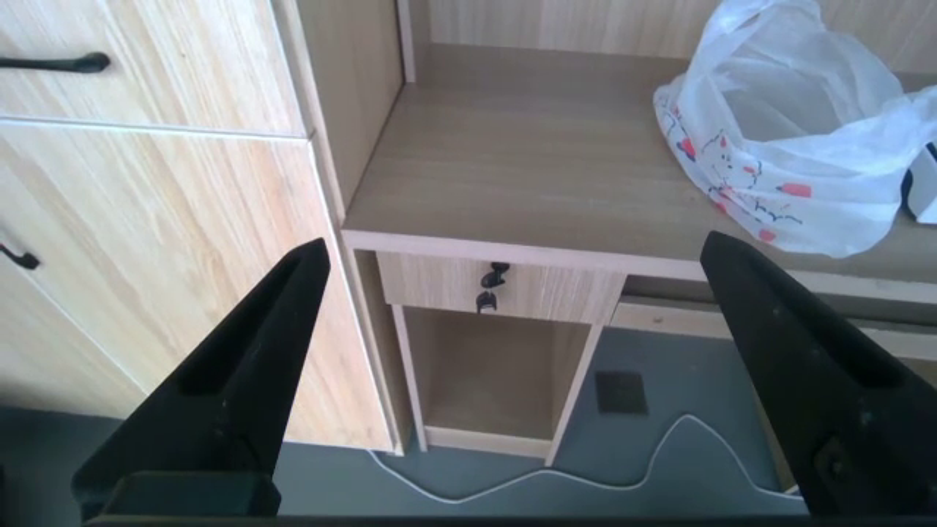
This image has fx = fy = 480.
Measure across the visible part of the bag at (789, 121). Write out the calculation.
Physical size ≈ 27.3 cm
Opposite edges: (694, 55), (901, 200)
Size in pixels = √((901 − 694)² + (200 − 55)²) = 253 px
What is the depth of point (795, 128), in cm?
60.8
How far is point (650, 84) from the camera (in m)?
0.715
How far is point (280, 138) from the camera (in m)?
0.440
